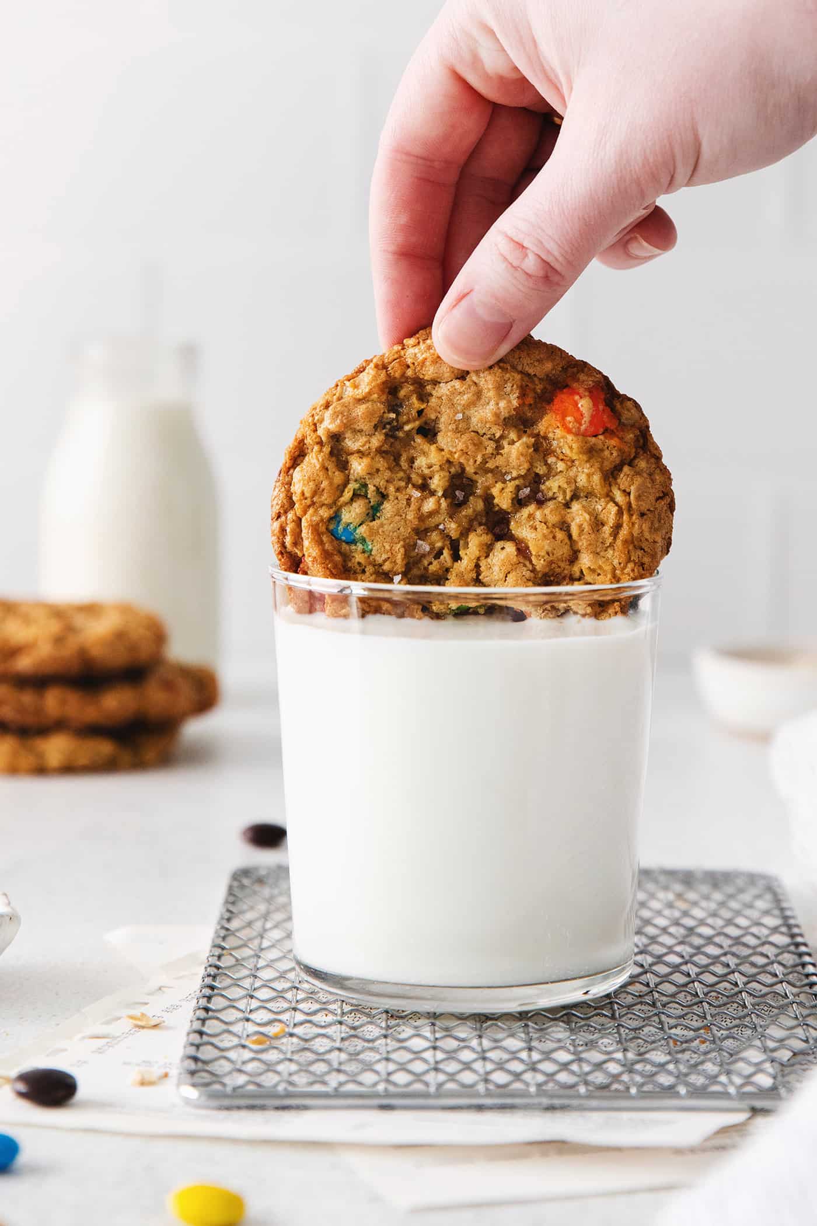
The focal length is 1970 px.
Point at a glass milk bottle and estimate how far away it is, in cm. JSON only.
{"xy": [135, 493], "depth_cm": 78.1}
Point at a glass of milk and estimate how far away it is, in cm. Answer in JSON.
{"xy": [464, 786], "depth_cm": 42.4}
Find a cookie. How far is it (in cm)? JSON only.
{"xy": [475, 476], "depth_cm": 43.5}
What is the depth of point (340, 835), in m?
0.44
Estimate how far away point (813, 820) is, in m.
0.49
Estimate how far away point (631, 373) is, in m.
1.01
